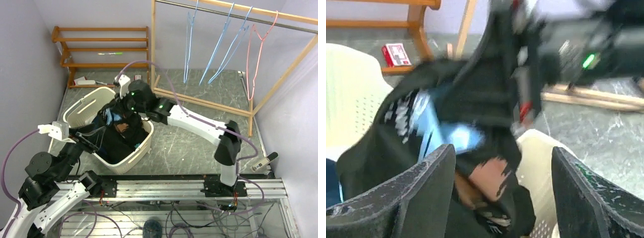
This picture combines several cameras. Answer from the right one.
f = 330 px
Distance to the small red box @ <395, 55> exceeds distance to the t-shirt @ <482, 89> by how much? Use a full sentence. The front-to-back separation from the t-shirt @ <482, 89> back to the small red box @ <395, 55> is 17 inches.
Which lies at the greater depth: the point at <434, 51> or the point at <409, 234>? Use a full sentence. Between the point at <434, 51> and the point at <409, 234>, the one lying at greater depth is the point at <434, 51>.
Estimate, in the real 3D scene, the distance from the t-shirt @ <482, 89> to the small red box @ <395, 55>. Use a full sentence. The t-shirt @ <482, 89> and the small red box @ <395, 55> sit about 19 inches from each other.
What distance is the point at <419, 85> from the camera at? Use a full sentence. The camera is separated from the point at <419, 85> by 11 inches.
